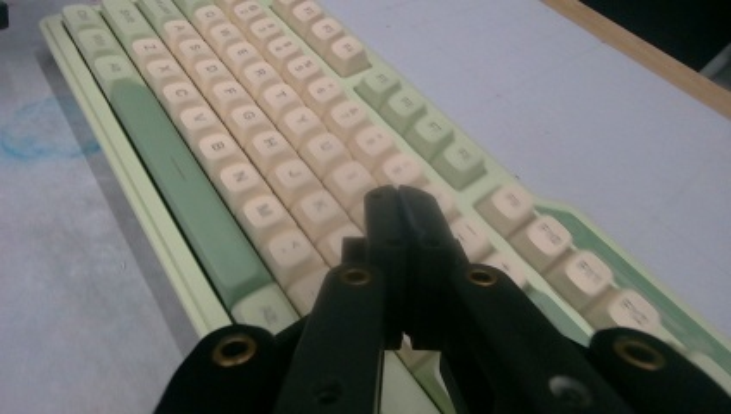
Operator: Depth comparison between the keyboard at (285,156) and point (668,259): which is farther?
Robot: point (668,259)
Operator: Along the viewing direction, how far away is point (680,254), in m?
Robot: approx. 0.201 meters
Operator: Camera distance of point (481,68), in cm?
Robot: approx. 27.2 centimeters
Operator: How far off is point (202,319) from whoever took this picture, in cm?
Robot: approx. 12.5 centimeters
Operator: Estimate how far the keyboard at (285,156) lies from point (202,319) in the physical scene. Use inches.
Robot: approx. 2.8 inches
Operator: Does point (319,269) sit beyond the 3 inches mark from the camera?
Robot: yep
